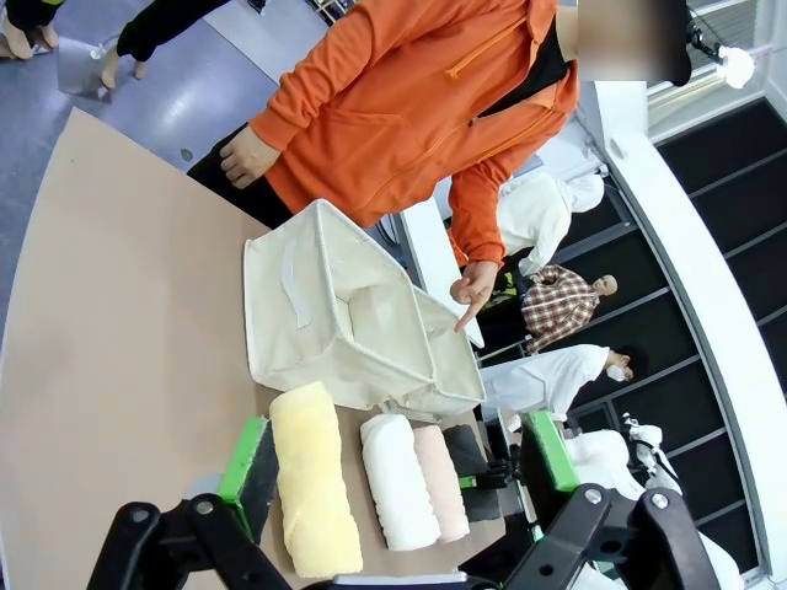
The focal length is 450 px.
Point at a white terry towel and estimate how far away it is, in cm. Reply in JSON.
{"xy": [397, 484], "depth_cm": 60.9}
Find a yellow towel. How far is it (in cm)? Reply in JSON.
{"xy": [321, 529], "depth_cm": 42.5}
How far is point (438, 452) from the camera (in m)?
0.761
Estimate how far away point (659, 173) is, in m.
3.754
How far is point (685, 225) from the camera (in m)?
3.572
